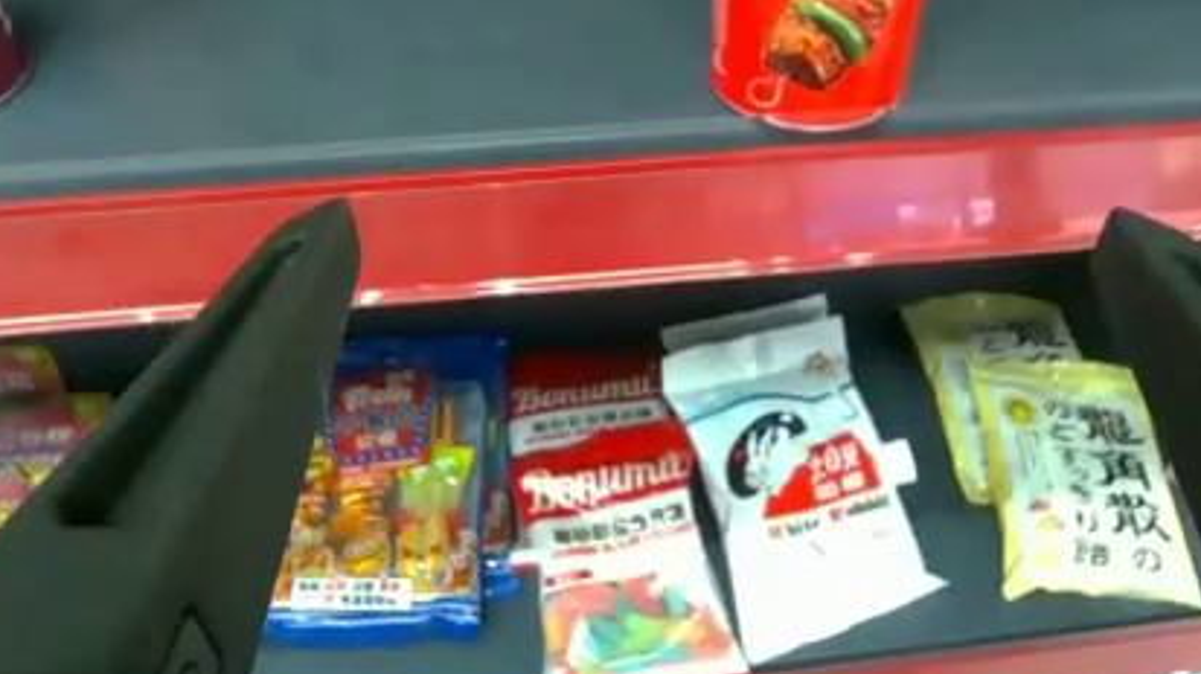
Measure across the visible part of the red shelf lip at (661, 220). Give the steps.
Physical size ≈ 3.9 cm
Edges: (657, 157), (666, 279)
Size in the image = √((666 - 657)² + (279 - 157)²) = 122 px
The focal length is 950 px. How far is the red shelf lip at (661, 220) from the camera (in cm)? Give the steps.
Depth = focal length · physical size / size in the image = 950 · 3.9 / 122 = 30.4 cm
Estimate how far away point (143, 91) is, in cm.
31.8
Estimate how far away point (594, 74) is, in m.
0.320
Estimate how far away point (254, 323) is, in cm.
10.5
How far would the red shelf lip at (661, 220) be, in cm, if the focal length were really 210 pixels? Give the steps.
Depth = focal length · physical size / size in the image = 210 · 3.9 / 122 = 6.7 cm
